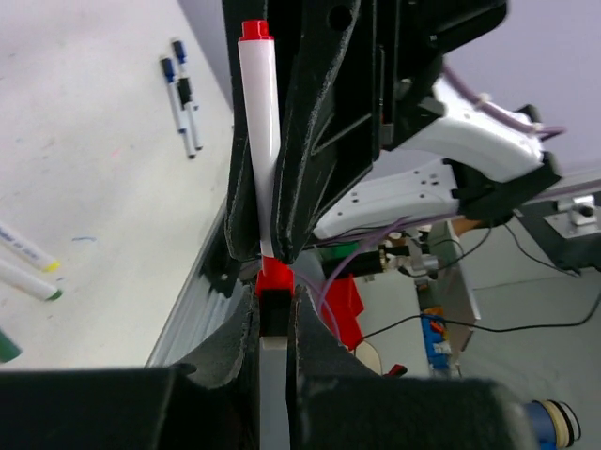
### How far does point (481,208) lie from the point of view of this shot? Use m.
0.446

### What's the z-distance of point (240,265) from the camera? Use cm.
57.5

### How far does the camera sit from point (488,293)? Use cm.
297.5

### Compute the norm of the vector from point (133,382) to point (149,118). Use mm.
497

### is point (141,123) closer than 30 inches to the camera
yes

